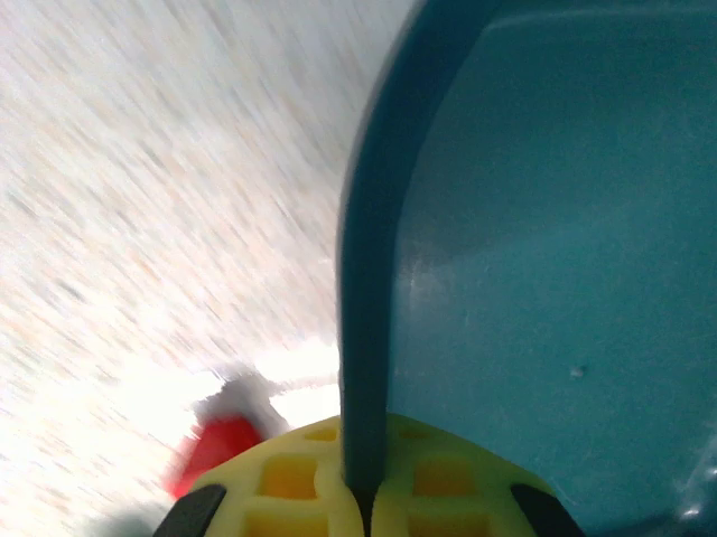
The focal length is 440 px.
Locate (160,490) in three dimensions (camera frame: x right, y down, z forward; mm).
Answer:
(-85, 93, 185)

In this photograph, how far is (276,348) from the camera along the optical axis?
0.161 meters

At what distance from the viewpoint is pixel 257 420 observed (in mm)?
172

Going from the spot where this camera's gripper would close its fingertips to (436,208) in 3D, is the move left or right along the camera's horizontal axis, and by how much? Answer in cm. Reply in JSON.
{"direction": "right", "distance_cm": 2.0}

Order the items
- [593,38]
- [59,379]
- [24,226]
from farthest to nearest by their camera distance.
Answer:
[59,379], [24,226], [593,38]

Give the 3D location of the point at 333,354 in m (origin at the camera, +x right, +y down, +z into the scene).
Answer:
(-0.010, 0.030, 0.162)

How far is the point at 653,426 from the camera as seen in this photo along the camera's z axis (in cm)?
17.1

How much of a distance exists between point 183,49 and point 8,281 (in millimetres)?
101

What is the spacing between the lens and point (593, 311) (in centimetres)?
14.8

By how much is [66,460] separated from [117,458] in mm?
21

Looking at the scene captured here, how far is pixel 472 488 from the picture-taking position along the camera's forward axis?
66 millimetres

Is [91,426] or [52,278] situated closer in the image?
[52,278]

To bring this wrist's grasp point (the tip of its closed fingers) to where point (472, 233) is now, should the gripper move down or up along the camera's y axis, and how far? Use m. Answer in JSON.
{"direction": "up", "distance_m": 0.046}

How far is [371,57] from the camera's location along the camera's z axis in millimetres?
127

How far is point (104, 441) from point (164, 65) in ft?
0.476

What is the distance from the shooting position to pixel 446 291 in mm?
136

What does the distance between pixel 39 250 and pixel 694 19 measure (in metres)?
0.210

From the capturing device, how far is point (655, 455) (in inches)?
6.94

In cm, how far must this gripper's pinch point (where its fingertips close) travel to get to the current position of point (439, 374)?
5.8

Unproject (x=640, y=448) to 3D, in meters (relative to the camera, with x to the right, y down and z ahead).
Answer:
(0.112, 0.070, 0.174)

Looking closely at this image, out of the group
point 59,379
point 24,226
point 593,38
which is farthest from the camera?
point 59,379

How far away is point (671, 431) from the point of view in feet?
0.566

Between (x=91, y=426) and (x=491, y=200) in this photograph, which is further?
(x=91, y=426)

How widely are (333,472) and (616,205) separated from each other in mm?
119

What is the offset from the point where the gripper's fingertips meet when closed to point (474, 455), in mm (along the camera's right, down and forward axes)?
(17, -5, -23)

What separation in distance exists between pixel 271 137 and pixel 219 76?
0.022 metres

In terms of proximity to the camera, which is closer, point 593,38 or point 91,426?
point 593,38
